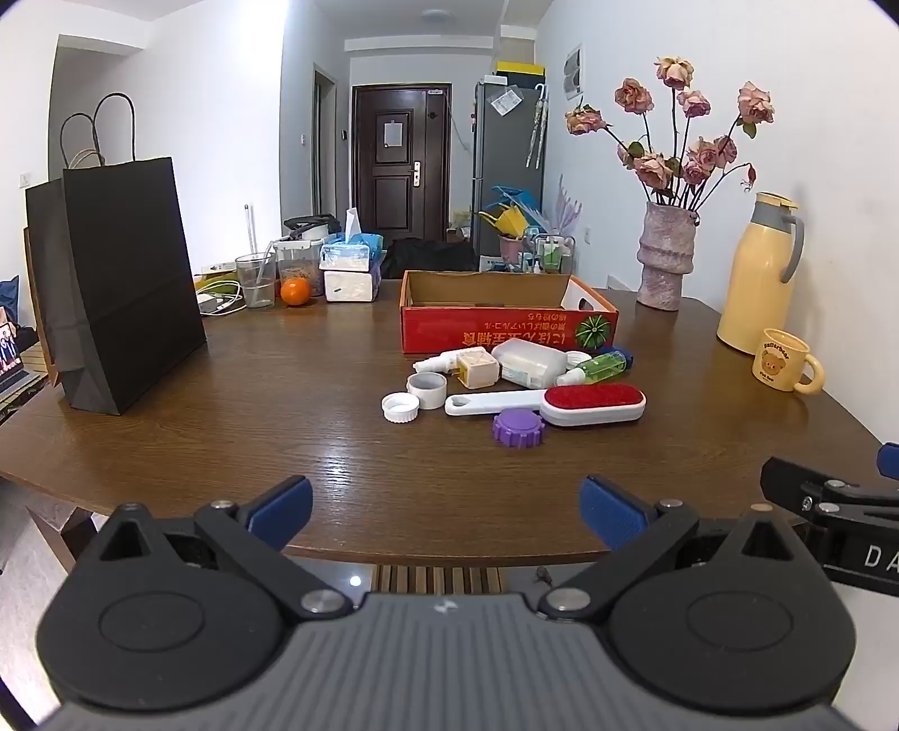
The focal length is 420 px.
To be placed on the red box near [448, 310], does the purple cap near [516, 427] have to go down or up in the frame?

up

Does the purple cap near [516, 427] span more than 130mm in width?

no

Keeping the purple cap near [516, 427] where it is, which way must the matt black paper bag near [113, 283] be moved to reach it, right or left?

right

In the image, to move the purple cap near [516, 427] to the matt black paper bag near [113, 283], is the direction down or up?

up

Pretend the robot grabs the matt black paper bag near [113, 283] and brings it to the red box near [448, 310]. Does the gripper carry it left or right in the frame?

right

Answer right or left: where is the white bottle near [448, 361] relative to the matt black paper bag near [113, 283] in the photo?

right

